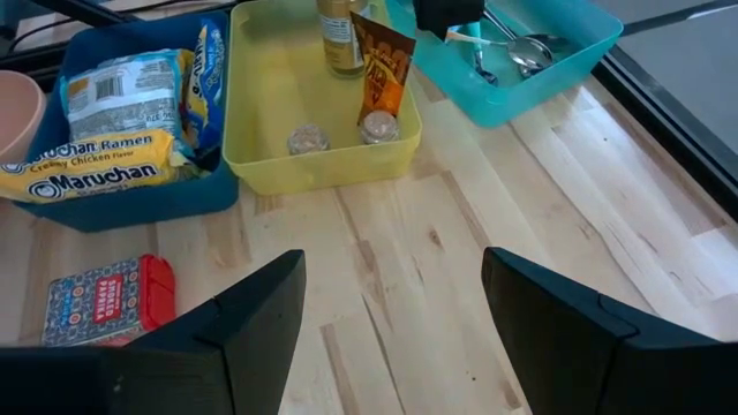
the yellow tray at pixel (265, 104) distance to camera:
46 cm
camera depth of the orange packet at pixel (383, 60):
35 cm
d(the orange packet at pixel (383, 60), the yellow tray at pixel (265, 104)):
18 cm
distance from the spot at pixel (164, 118) to the spot at pixel (60, 40):
35 cm
excess range of the spot at pixel (60, 40) relative to the spot at pixel (569, 133):
13 cm
sensor-to-spot at pixel (164, 118) distance:
37 cm
the spot at pixel (389, 197) camera range:
39 cm
